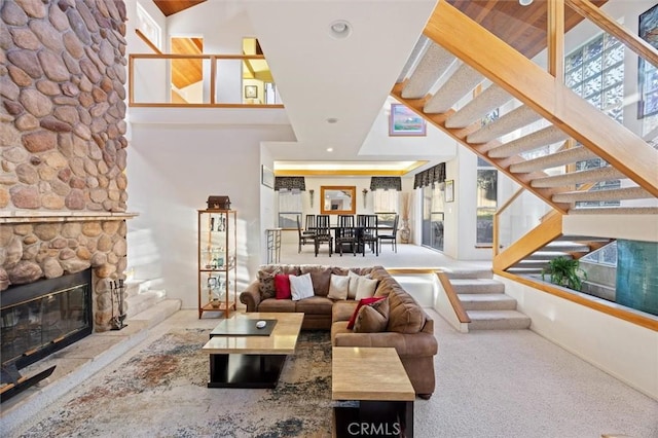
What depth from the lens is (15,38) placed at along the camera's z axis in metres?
2.60

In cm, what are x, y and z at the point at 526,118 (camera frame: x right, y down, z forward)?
(178, -90, 285)

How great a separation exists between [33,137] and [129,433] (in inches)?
101

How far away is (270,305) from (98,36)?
12.0ft

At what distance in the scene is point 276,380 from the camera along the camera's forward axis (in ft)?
9.12

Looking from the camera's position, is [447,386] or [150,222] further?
[150,222]

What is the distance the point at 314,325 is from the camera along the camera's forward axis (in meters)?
4.08

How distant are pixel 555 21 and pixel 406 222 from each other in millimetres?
8011

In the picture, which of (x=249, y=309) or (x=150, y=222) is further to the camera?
(x=150, y=222)

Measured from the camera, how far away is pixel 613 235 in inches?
124

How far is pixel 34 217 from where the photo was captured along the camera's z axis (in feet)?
8.83

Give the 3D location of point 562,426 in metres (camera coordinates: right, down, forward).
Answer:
(1.70, 1.51, 2.30)

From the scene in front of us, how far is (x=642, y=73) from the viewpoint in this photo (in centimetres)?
368

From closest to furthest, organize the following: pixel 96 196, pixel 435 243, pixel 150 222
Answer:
pixel 96 196 < pixel 150 222 < pixel 435 243

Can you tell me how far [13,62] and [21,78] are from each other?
4.9 inches

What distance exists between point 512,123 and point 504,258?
8.85ft

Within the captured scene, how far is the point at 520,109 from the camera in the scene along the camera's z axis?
2.76 m

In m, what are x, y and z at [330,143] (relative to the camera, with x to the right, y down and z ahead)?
(0.03, -1.23, 5.15)

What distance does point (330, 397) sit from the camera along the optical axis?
2.62 meters

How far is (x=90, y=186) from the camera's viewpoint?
346 cm

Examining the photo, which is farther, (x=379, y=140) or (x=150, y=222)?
(x=379, y=140)

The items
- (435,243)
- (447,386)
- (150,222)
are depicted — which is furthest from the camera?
(435,243)

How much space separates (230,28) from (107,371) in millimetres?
6493
